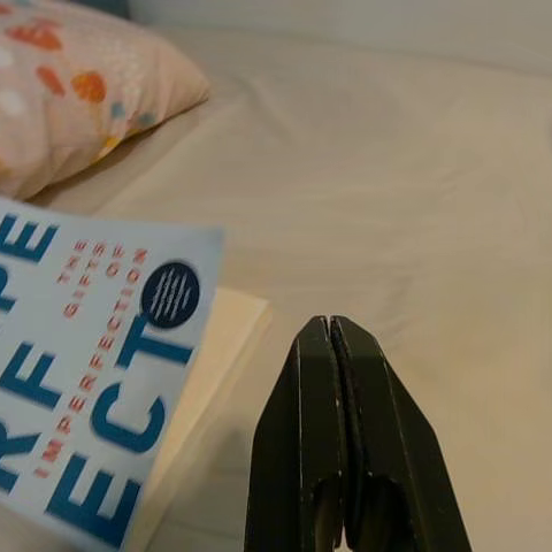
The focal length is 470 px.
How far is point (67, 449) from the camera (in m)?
0.207
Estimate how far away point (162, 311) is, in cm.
22.1
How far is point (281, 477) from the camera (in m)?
0.066
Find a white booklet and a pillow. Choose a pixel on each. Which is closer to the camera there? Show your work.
White booklet: at (64, 322), depth ≈ 23.8 cm
Pillow: at (36, 85), depth ≈ 38.0 cm
Depths: 23.8 < 38.0
Closer to the camera: white booklet
